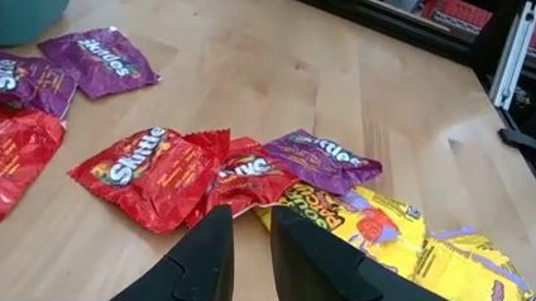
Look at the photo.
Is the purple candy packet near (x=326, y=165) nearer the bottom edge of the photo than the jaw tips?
no
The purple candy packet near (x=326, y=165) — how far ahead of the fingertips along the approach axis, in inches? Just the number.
6.7
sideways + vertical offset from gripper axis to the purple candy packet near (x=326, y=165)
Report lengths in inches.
2.6 right; 1.9 down
